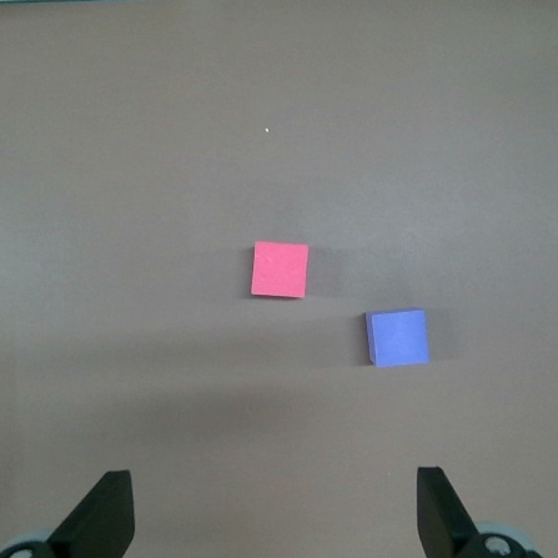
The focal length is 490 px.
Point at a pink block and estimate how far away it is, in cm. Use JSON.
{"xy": [281, 262], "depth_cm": 53.7}
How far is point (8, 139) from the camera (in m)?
0.59
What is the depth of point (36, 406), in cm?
60.0
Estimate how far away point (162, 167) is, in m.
0.59
